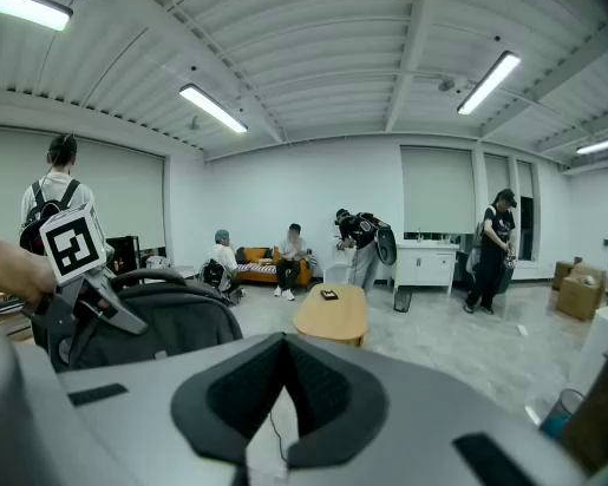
Of the backpack @ column 187, row 322 and the spot at pixel column 391, row 196, which lies nearer to the camera?
Answer:
the backpack @ column 187, row 322
